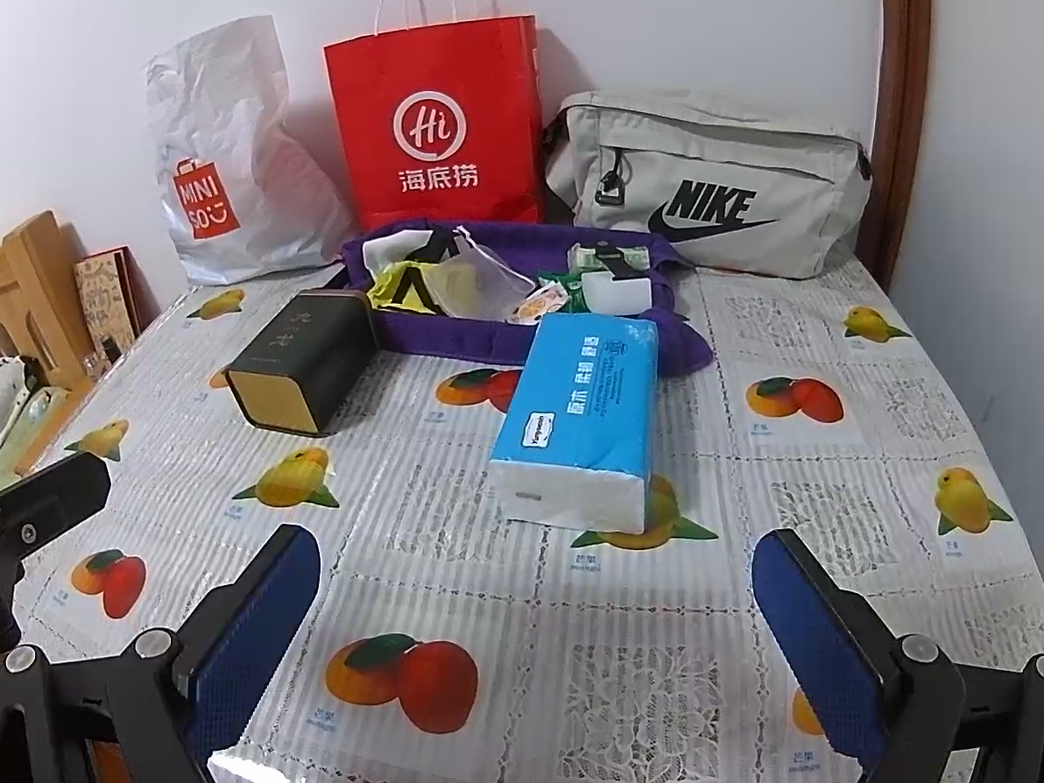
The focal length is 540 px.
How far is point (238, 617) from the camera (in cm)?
7.4
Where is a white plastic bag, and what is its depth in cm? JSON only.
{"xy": [250, 204], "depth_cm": 53.6}
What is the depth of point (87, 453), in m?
0.116
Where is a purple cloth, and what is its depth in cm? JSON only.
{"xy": [532, 248], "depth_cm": 60.4}
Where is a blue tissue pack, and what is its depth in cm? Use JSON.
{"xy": [571, 457], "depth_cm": 29.4}
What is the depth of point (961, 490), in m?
0.303
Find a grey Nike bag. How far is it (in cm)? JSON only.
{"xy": [742, 188], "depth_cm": 51.8}
